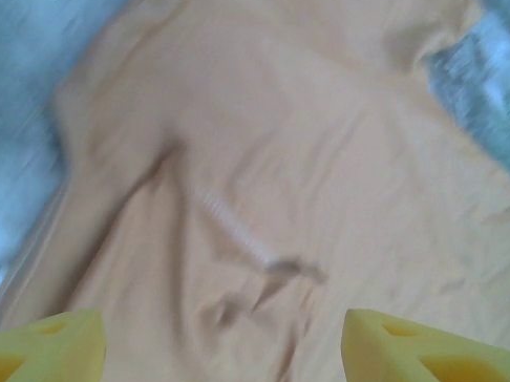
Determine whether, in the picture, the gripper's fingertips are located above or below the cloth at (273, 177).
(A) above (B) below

B

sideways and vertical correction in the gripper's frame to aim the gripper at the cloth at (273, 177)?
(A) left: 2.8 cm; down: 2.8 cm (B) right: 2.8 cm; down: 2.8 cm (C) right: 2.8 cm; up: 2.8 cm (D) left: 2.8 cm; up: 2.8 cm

B

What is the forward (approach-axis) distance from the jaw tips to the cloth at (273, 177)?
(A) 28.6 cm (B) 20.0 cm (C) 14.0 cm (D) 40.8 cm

C

